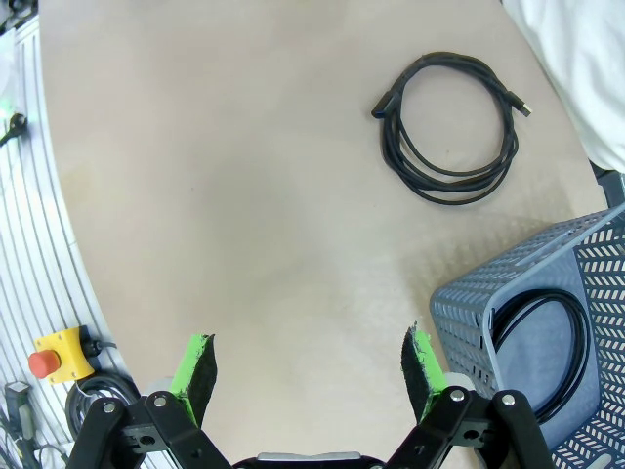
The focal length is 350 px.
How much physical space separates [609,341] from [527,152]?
0.836 feet

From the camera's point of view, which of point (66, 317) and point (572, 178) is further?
point (66, 317)

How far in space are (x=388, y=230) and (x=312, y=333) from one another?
0.122 metres

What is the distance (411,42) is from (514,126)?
0.151m

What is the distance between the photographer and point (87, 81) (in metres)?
0.324

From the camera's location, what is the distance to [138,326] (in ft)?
1.044

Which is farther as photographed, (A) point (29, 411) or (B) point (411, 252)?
(A) point (29, 411)

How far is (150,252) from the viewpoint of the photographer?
32.2cm

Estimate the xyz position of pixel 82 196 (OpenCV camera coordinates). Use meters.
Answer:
(-0.246, -0.048, 0.320)

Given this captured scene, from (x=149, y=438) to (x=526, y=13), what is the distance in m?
0.543

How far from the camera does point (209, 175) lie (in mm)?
328

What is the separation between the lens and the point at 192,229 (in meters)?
0.325

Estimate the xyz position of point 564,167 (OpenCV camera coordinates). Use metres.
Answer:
(0.307, -0.091, 0.348)

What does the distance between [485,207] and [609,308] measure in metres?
0.203

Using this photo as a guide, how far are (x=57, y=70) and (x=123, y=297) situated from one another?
301mm

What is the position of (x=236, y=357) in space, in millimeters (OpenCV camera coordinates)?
(-73, 110, 322)

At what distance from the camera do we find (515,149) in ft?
1.065

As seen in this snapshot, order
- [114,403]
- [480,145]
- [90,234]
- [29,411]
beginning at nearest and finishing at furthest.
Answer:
1. [114,403]
2. [90,234]
3. [480,145]
4. [29,411]

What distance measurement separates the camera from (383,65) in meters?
0.341

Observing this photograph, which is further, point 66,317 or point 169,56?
point 66,317

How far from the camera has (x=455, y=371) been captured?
1.011 feet

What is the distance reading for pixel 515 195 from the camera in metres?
0.343

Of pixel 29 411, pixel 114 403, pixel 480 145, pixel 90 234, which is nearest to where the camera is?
pixel 114 403
